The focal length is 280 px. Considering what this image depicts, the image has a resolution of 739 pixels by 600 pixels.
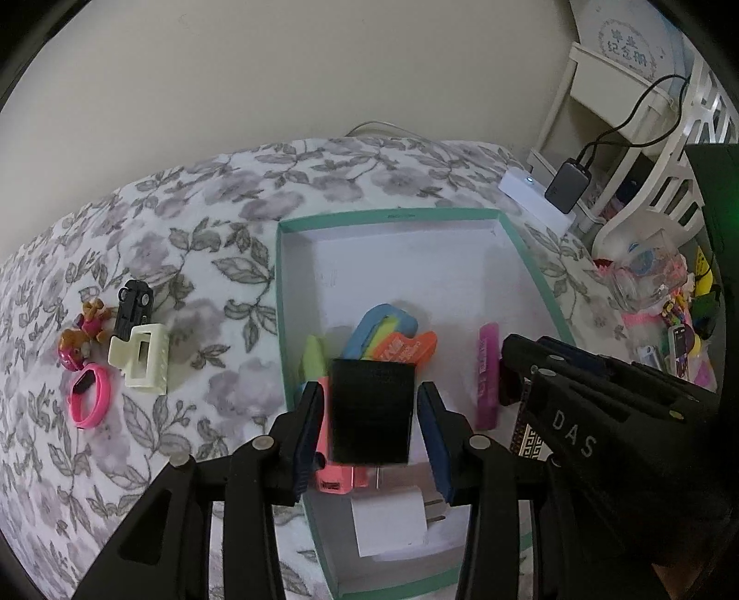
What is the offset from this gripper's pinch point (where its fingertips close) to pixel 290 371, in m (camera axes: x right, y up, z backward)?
(-0.050, 0.000, -0.047)

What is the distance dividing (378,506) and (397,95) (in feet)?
1.656

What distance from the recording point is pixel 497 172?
14.35 inches

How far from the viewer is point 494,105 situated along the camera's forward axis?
368 mm

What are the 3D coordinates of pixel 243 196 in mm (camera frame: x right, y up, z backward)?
(-145, 140, -286)

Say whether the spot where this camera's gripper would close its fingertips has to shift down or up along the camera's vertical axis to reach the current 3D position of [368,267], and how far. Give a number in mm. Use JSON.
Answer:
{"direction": "up", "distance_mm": 79}

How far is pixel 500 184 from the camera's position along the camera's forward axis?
1.098 feet

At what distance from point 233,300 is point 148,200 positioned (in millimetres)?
252

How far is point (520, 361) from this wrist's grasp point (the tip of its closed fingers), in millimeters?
80

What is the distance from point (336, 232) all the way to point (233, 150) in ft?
0.953

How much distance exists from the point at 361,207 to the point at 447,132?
290 mm

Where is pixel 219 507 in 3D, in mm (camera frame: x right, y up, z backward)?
(-105, -134, -146)

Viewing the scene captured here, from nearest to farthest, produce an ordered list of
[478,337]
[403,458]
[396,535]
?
[403,458], [396,535], [478,337]

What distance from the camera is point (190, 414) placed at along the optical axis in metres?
0.175

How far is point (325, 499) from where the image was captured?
0.518ft

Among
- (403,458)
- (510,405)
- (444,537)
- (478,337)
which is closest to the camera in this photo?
(403,458)

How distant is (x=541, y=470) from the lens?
6.3 cm

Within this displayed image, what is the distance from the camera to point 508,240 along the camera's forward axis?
267 millimetres

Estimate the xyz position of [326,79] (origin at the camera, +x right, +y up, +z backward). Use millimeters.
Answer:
(-61, 349, -305)

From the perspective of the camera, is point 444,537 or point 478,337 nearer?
point 444,537

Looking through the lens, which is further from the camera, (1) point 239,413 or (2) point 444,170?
(2) point 444,170

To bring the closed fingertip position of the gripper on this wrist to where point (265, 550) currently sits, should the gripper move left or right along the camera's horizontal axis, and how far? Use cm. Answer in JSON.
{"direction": "left", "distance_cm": 2.0}

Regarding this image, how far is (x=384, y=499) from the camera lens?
138mm

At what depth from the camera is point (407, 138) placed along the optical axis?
381 mm

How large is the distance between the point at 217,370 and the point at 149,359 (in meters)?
0.057

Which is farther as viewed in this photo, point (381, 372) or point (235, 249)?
point (235, 249)
